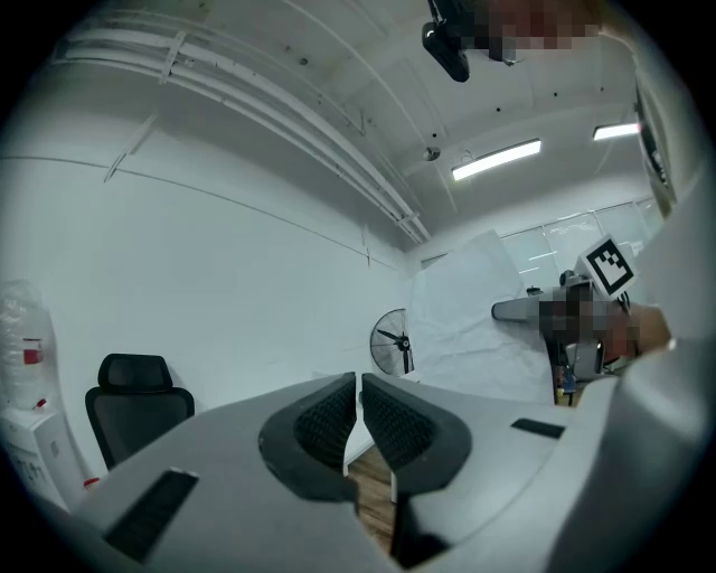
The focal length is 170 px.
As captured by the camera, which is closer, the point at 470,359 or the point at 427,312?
the point at 470,359

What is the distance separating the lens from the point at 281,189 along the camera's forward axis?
4.605ft

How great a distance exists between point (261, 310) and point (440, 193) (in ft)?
12.160

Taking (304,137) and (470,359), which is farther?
(304,137)

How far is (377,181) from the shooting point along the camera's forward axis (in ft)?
5.545

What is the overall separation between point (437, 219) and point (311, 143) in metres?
2.709

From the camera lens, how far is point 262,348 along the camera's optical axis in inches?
38.43

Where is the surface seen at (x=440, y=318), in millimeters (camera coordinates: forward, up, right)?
(238, -47, 125)

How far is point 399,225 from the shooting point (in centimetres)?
256.7

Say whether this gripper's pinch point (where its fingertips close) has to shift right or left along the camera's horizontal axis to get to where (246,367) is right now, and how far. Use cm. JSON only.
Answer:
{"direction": "left", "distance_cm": 68.0}

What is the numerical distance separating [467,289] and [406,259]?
327.9 centimetres

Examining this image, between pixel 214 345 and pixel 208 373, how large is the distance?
0.161 metres

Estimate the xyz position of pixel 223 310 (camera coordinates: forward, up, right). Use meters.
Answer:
(0.845, -0.138, -0.795)

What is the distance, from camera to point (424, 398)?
2.71 inches

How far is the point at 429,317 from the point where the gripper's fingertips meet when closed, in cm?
17.3

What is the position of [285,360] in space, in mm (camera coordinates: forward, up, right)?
(1075, -515, -498)

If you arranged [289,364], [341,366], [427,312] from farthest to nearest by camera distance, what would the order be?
[341,366]
[289,364]
[427,312]

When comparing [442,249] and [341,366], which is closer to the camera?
[341,366]

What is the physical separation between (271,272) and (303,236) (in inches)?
19.28

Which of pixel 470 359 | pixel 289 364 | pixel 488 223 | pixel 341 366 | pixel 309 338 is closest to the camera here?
pixel 470 359

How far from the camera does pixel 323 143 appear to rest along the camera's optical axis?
3.969ft

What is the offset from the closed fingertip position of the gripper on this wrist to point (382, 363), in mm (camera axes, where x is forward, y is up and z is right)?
(1763, -838, 283)

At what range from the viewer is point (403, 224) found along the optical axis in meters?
2.546

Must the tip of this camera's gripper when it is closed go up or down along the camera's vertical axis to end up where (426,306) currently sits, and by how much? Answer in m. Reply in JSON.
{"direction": "up", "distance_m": 0.024}

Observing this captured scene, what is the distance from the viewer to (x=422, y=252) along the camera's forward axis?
124.28 inches

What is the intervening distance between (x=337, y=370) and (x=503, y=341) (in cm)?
143.9

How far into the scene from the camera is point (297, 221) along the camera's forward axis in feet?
4.692
